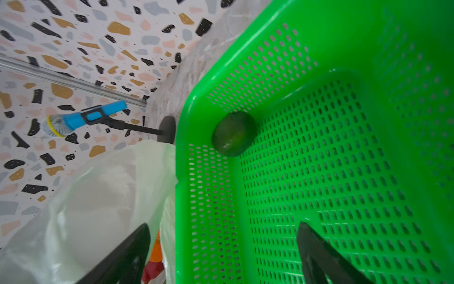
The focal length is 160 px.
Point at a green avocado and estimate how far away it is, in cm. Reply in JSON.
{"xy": [235, 131], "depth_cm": 22.5}
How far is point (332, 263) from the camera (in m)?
0.066
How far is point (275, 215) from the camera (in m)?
0.207
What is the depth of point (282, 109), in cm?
22.5
